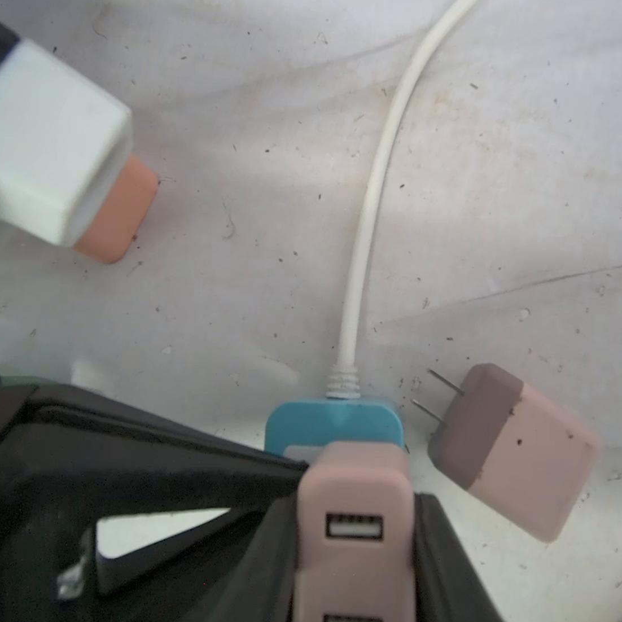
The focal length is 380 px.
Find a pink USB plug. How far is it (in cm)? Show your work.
Location: (354, 598)
Edges: (298, 544), (412, 544)
Apparent size = 412 - 298 = 114 px
Real size ~ 2.4 cm
Distance = focal length * real size / apparent size = 380 * 2.4 / 114 = 8.0 cm
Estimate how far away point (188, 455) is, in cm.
9.7
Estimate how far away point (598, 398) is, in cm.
15.5
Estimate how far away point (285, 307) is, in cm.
17.3
